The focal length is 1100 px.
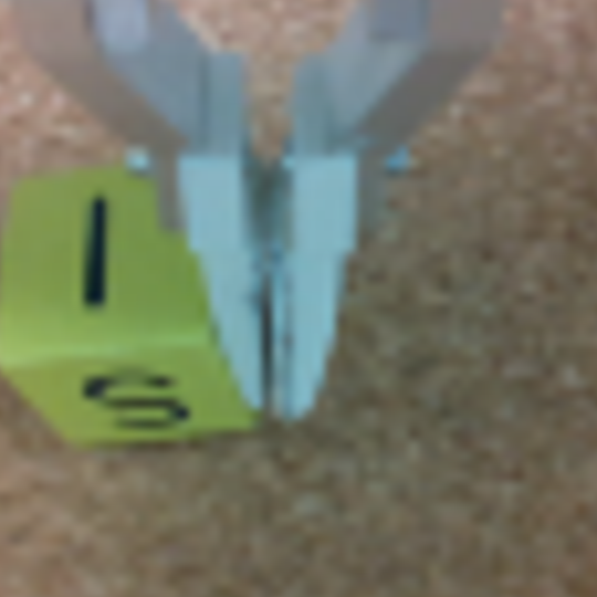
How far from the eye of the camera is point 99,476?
0.190 m

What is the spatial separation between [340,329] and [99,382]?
0.148 feet

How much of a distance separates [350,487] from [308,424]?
1.4 centimetres

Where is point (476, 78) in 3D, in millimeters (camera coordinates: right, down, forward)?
(37, -46, 233)

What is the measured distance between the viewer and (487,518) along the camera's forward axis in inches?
7.37

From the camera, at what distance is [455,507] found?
0.617 feet

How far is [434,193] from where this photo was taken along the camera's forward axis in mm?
219

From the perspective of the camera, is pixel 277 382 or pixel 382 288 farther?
pixel 382 288

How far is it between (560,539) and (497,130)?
0.085 m

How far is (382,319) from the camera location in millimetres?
205

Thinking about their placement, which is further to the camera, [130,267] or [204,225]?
[130,267]

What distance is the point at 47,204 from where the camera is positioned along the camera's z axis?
0.191 meters

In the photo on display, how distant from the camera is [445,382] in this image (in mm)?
199

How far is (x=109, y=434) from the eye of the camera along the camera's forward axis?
18.7 centimetres

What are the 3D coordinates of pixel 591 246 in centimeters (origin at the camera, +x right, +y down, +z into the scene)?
(5.6, -1.0, 21.3)

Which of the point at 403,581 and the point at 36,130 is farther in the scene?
the point at 36,130

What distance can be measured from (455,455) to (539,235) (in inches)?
1.94

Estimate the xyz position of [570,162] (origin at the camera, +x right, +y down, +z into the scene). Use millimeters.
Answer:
(55, -27, 222)

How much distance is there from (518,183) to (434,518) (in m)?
0.072

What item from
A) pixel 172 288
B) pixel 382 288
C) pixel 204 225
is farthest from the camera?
pixel 382 288

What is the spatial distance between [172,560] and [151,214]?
0.058m

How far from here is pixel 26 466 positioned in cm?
19.1

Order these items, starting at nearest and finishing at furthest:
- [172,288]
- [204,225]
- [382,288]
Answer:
[204,225]
[172,288]
[382,288]
